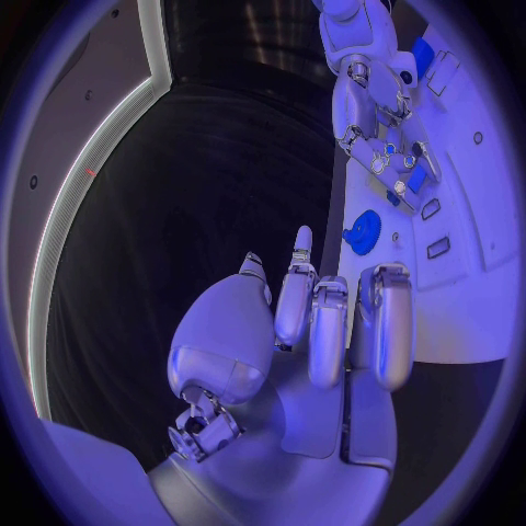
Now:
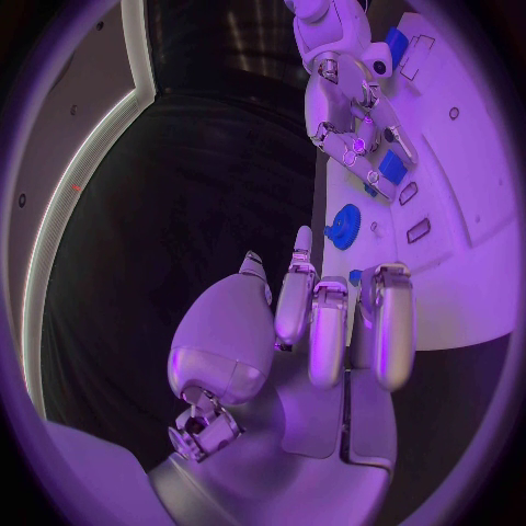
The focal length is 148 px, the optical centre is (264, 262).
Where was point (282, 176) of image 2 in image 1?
[297, 172]
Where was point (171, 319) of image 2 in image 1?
[181, 308]
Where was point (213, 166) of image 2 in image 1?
[228, 157]
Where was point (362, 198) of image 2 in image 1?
[383, 206]
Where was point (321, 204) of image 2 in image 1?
[339, 205]
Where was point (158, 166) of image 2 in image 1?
[172, 154]
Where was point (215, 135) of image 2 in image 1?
[231, 126]
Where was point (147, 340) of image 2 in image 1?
[156, 327]
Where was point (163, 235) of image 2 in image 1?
[176, 224]
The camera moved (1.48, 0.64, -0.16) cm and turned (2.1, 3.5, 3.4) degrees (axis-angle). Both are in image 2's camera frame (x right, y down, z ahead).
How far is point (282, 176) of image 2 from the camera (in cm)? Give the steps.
Same point in image 1: (297, 172)
Lens distortion: too large to triangulate
Depth by eye ≈ 74.7 cm
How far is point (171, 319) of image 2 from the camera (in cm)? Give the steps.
Same point in image 1: (181, 308)
Lens distortion: too large to triangulate
Depth by eye ≈ 51.8 cm
